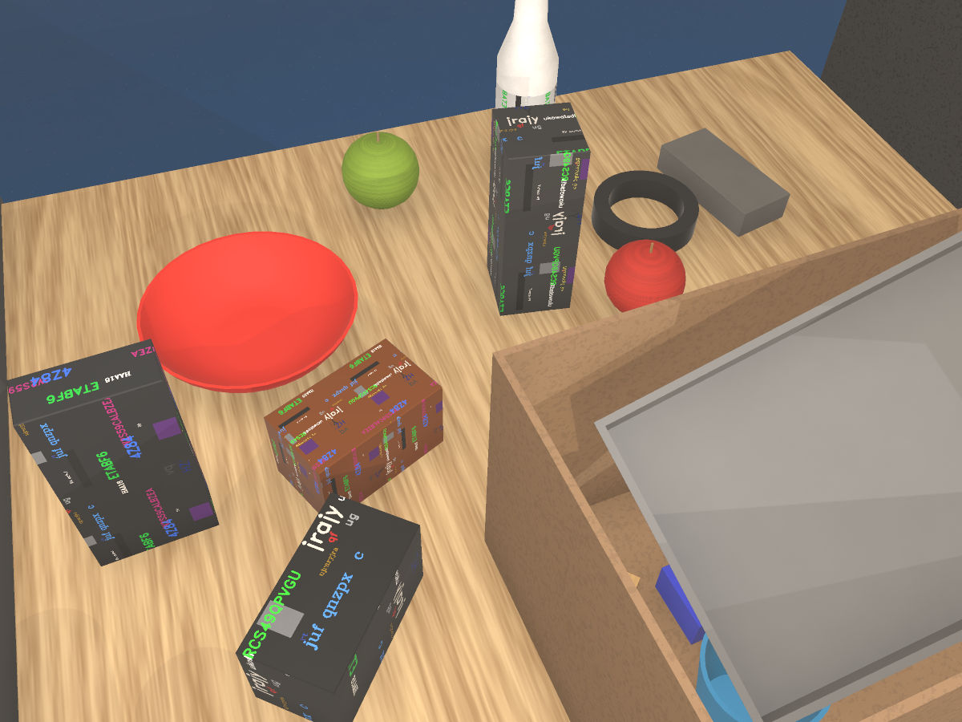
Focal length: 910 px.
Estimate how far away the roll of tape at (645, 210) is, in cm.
91.0
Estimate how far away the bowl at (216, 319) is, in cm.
76.7
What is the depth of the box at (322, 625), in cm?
58.7
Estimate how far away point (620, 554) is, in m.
0.690
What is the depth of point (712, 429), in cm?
56.4
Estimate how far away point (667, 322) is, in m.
0.573
